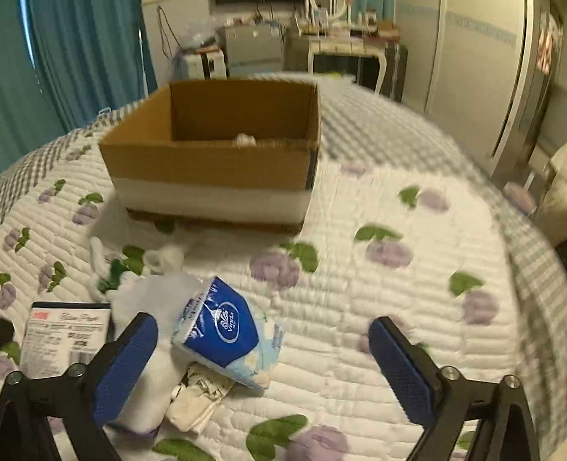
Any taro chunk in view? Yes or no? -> no
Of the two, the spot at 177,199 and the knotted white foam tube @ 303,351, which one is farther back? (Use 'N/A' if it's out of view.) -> N/A
I'd like the distance from the camera to the blue Vinda tissue pack. (Use 'N/A' if it's out of view.) -> 14.4 centimetres from the camera.
Is the separation between the cardboard box @ 214,165 and the camera under 10 centimetres? Yes or no? (Use 'N/A' if it's out of view.) -> no
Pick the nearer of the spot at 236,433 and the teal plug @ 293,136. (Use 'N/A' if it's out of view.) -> N/A
